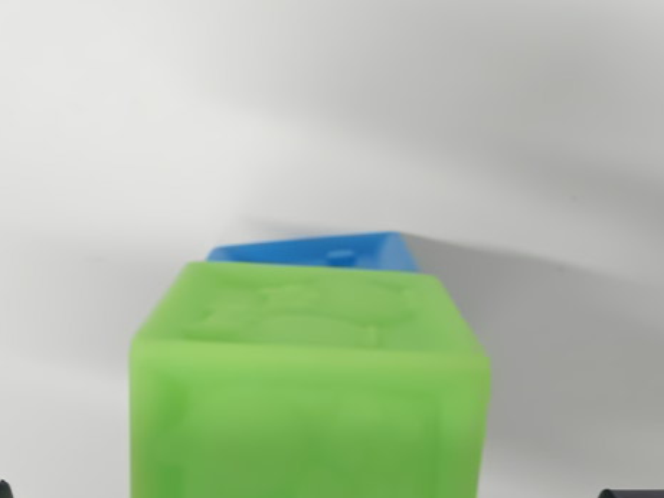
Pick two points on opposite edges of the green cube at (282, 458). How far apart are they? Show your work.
Real size ≈ 5.2 cm
Opposite edges: (131, 455), (478, 464)
Size in the image = sqrt((478 - 131)^2 + (464 - 455)^2) = 347 px
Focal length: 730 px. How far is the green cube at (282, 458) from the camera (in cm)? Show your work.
Distance from the camera = focal length * real size / size in the image = 730 * 5.2 / 347 = 10.9 cm
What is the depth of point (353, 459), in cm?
10.9
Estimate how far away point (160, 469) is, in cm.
10.8
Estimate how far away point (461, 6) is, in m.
0.189
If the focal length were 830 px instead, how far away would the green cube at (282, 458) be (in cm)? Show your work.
Distance from the camera = focal length * real size / size in the image = 830 * 5.2 / 347 = 12.4 cm
